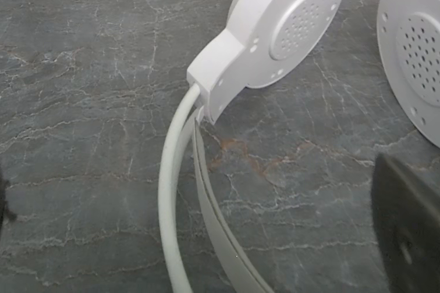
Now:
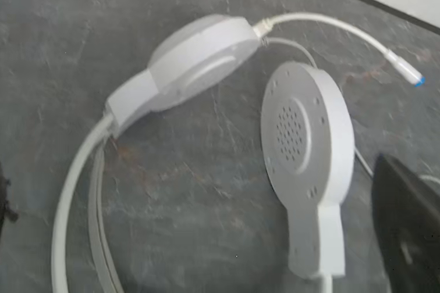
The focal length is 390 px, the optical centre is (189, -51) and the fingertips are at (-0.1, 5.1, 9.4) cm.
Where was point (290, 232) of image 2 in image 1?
out of view
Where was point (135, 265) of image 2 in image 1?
[281, 272]
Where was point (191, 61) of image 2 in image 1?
out of view
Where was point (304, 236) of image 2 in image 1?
out of view
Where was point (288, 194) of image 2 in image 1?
out of view
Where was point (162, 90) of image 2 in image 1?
[247, 46]
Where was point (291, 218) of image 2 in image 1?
out of view
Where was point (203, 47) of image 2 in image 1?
out of view
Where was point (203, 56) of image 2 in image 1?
out of view
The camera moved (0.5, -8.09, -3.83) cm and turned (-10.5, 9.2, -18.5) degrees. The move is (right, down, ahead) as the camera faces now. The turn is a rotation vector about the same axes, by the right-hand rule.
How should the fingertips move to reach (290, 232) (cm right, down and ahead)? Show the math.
Same point in image 1: out of view, so can't triangulate
Estimated depth ≈ 28.4 cm
Right of the camera ≈ 7.4 cm
Down from the camera ≈ 19.3 cm
Offset = (right, down, depth) − fingertips = (7.4, 19.3, 28.4) − (-0.1, 5.1, 9.4) = (7.5, 14.2, 19.0) cm
Between the fingers? no
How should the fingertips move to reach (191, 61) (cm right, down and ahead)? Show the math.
Same point in image 1: out of view, so can't triangulate
Estimated depth ≈ 26.9 cm
Right of the camera ≈ 0.2 cm
Down from the camera ≈ 7.2 cm
Offset = (right, down, depth) − fingertips = (0.2, 7.2, 26.9) − (-0.1, 5.1, 9.4) = (0.3, 2.1, 17.5) cm
Between the fingers? no
